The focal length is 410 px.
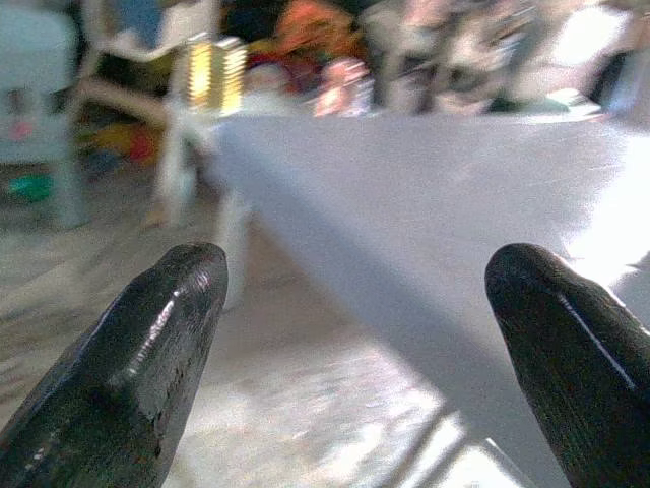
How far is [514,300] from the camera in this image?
0.292ft

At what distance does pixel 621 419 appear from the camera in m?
0.06

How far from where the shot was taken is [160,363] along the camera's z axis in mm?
65

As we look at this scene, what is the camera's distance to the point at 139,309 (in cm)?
6.7

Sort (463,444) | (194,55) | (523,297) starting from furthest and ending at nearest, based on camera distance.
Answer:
(194,55) → (463,444) → (523,297)

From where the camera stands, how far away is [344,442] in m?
0.91

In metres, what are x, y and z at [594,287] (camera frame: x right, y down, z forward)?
(0.048, 0.008, 0.074)

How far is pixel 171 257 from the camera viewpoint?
0.287ft

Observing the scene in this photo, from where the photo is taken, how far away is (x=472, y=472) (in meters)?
0.91

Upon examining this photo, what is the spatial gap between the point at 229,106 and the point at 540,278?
1.20 metres

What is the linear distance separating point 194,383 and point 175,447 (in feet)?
0.04

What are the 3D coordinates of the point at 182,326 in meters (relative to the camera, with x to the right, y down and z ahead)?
(-0.025, 0.015, 0.072)

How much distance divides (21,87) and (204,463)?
3.270ft

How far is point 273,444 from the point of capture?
88.0 centimetres

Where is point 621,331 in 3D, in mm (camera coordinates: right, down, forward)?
(47, 14, 65)

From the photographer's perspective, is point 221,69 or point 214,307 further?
point 221,69

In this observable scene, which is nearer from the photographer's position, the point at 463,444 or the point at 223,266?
the point at 223,266

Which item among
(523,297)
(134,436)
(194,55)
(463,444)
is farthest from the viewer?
(194,55)

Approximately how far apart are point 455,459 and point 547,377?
28.70 inches

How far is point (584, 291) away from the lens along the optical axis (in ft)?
0.24

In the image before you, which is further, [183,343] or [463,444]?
[463,444]

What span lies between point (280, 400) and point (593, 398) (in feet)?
3.19

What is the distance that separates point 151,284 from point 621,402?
7.7 cm
